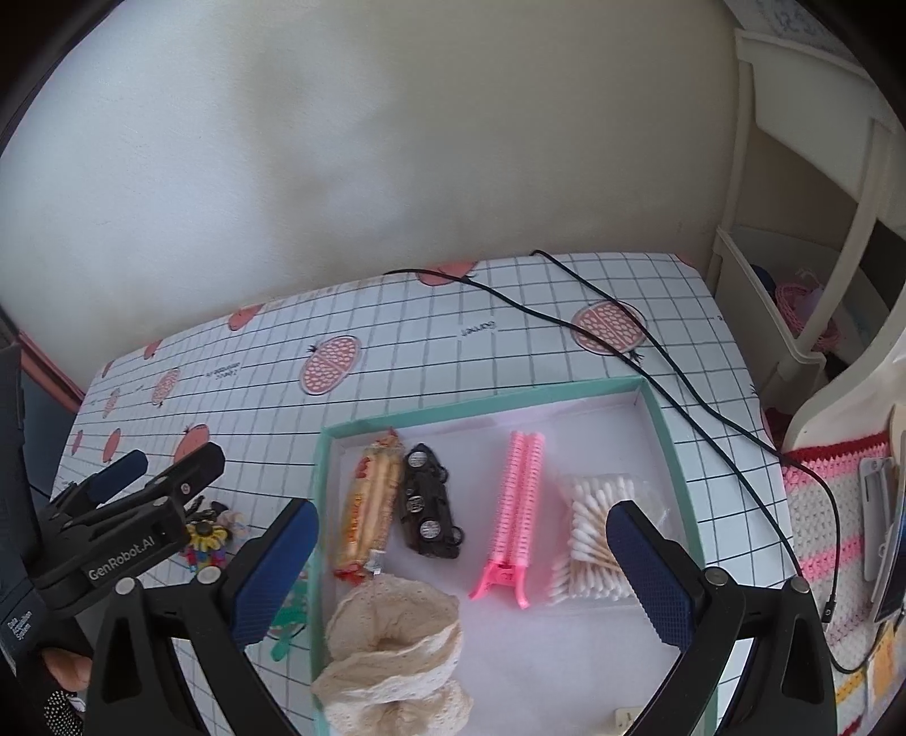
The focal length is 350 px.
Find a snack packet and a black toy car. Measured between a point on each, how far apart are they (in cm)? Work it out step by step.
Snack packet: at (368, 507), depth: about 19.3 cm
Black toy car: at (431, 504), depth: about 19.3 cm
Offset in the image plane: about 3.7 cm
Depth offset = 19.3 - 19.3 = 0.0 cm
Distance = sqrt(offset in the image plane^2 + depth offset^2) = sqrt(3.7^2 + 0.0^2) = 3.7 cm
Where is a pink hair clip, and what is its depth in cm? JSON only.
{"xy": [513, 510], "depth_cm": 18.8}
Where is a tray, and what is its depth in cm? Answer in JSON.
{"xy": [666, 450], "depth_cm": 18.5}
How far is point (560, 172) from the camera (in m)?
0.320
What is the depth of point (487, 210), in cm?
37.3
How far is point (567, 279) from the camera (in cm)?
31.2
